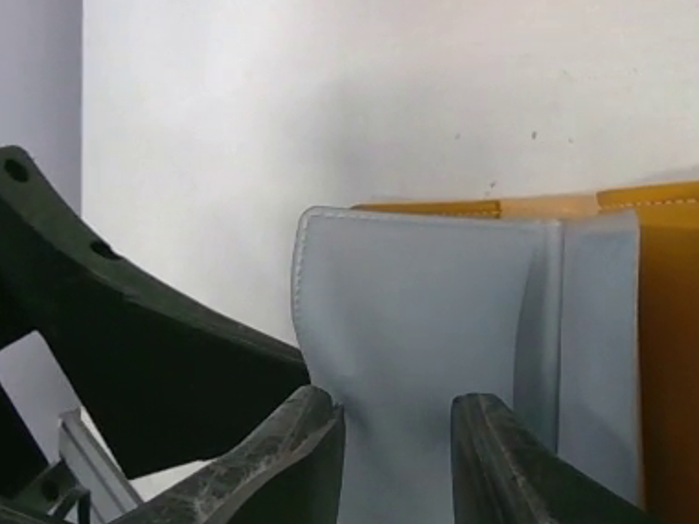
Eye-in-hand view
1. Is the spot at pixel (x=100, y=81) at less than 1000 mm from the camera? Answer yes or no.
yes
2. Looking at this photo, would you say the spot at pixel (x=688, y=357) is nearer to the camera than the spot at pixel (x=92, y=11)? Answer yes or no.
yes
3. How far is the spot at pixel (x=479, y=278) from me, looking through this camera? Tell me briefly.
138 mm.
